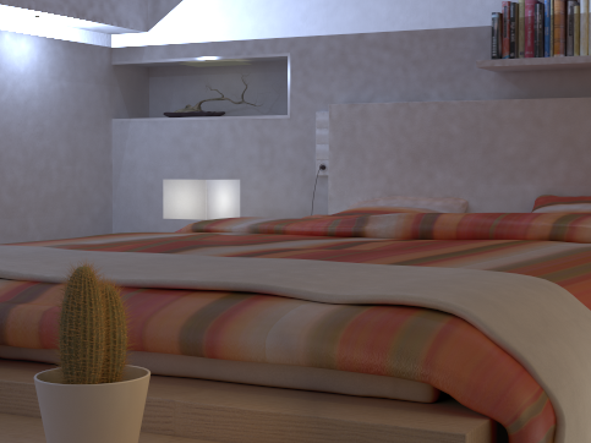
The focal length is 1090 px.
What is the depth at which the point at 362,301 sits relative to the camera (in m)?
1.70

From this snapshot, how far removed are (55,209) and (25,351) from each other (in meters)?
3.31

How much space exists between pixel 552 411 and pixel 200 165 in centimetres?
384

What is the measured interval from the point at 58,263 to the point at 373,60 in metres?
2.80

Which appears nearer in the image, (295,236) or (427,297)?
(427,297)

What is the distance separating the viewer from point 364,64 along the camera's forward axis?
4.80m

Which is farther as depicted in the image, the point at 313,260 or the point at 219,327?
the point at 313,260

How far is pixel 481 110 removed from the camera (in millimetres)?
4423

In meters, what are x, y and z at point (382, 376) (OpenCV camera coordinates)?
(0.13, 0.23, 1.59)

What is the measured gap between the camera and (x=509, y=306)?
1701mm

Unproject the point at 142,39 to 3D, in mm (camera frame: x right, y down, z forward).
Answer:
(-747, -893, 5392)

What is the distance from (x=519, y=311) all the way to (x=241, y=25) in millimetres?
3613

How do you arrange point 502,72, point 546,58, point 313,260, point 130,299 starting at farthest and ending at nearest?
point 502,72 → point 546,58 → point 313,260 → point 130,299

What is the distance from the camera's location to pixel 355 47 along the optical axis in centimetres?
481

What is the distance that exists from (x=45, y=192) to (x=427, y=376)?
12.7ft

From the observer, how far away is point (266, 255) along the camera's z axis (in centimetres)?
259

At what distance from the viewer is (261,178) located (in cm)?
508

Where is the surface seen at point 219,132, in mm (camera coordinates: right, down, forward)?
(-357, -422, 5190)

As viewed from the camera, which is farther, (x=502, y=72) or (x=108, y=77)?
(x=108, y=77)

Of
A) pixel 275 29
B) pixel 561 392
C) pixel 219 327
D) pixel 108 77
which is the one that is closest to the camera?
pixel 561 392

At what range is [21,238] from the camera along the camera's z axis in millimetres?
4984

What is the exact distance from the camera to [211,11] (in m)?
5.19

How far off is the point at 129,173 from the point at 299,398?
3.96 metres
